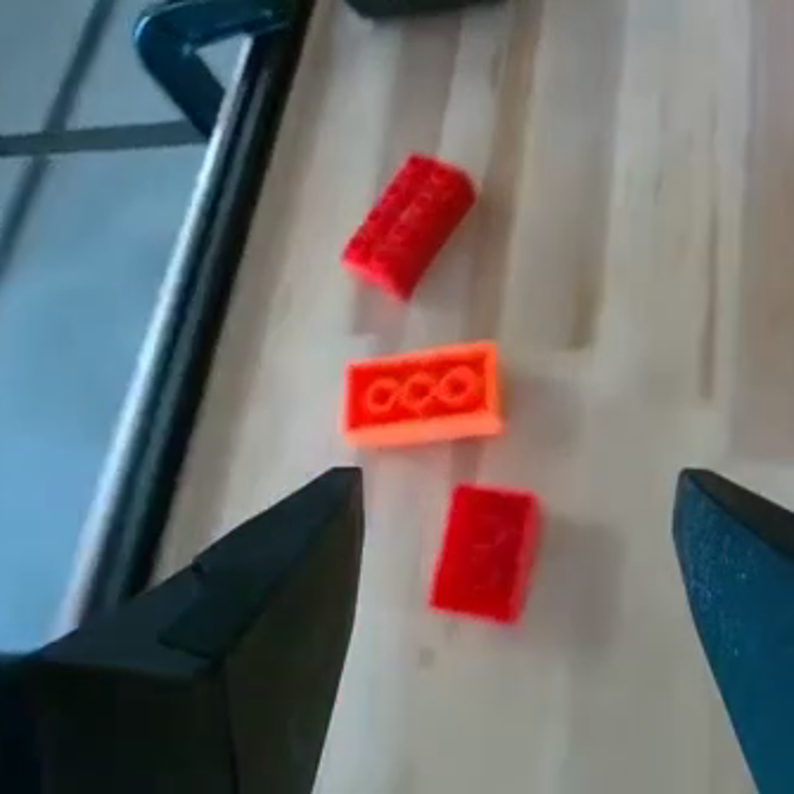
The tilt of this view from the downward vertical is 30 degrees.
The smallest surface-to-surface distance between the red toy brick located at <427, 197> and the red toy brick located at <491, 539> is 9.9 cm.
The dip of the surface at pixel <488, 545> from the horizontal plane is 7 degrees.
